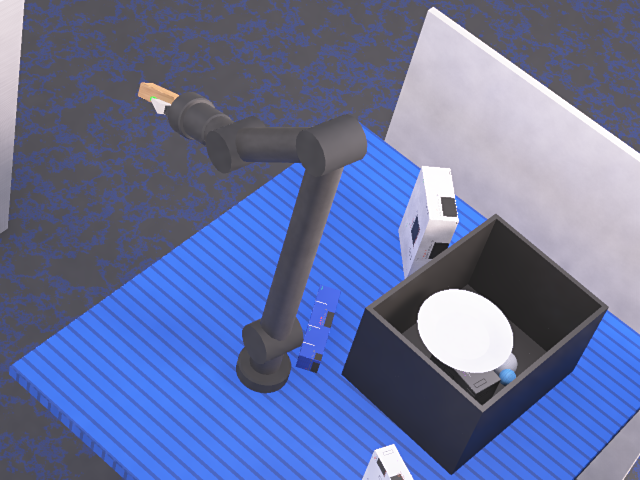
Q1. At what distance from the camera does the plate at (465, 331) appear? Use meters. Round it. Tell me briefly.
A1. The plate at (465, 331) is at a depth of 3.0 m.

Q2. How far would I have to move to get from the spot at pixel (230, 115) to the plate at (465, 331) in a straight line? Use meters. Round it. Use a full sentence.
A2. A string stretched from the spot at pixel (230, 115) to the plate at (465, 331) would measure 1.8 m.

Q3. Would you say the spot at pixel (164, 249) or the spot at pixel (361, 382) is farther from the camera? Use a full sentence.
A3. Between the spot at pixel (164, 249) and the spot at pixel (361, 382), the greater distance from the camera belongs to the spot at pixel (164, 249).

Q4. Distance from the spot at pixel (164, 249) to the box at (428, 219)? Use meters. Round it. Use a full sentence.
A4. The real-world distance between the box at (428, 219) and the spot at pixel (164, 249) is approximately 1.3 m.

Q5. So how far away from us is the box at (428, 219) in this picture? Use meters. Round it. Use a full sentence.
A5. Along the camera's viewing axis, the box at (428, 219) is 3.1 m out.

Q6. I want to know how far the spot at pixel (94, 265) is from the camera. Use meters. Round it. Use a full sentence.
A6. The spot at pixel (94, 265) appears at a camera distance of 4.1 m.

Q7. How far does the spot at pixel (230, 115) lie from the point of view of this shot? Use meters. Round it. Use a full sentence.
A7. The spot at pixel (230, 115) has a depth from the camera of 4.6 m.

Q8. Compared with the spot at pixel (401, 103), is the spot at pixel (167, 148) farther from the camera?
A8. Yes

